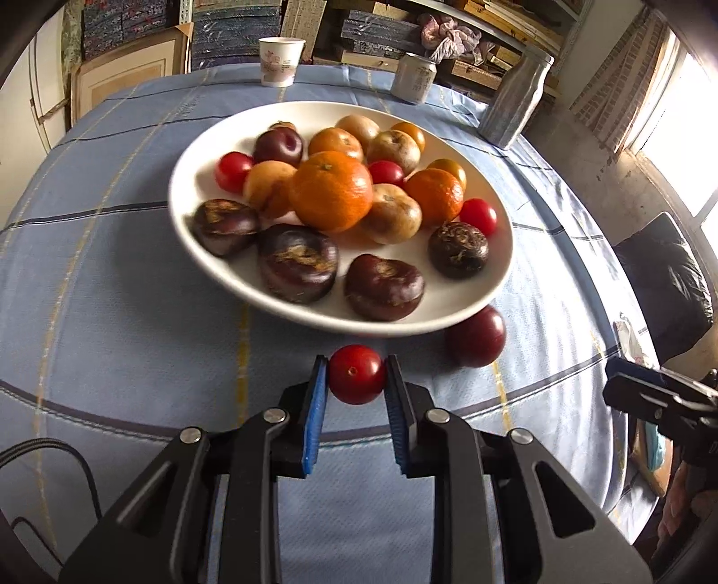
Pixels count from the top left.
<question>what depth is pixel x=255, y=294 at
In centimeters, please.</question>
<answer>11.0 centimeters</answer>
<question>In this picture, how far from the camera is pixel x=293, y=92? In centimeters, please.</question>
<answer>32.4 centimeters</answer>
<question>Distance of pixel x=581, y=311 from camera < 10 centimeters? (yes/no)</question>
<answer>no</answer>
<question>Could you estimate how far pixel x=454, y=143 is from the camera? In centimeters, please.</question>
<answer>33.1 centimeters</answer>
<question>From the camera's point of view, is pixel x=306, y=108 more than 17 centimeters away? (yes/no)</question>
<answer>yes</answer>
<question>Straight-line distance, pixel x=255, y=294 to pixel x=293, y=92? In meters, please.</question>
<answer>0.374 meters</answer>
